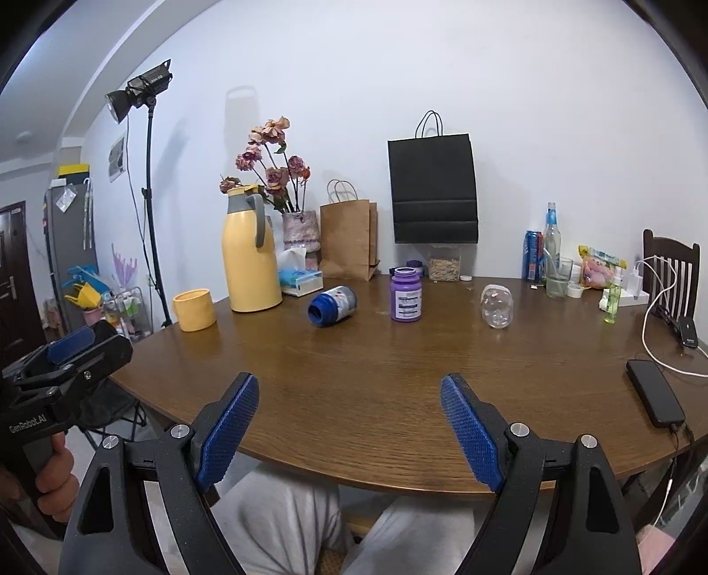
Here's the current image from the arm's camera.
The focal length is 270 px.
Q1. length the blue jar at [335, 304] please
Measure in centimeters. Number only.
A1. 10.4

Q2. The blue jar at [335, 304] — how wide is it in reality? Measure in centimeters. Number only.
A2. 6.4

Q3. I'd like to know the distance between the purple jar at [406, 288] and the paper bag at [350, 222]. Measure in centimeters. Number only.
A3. 44.8

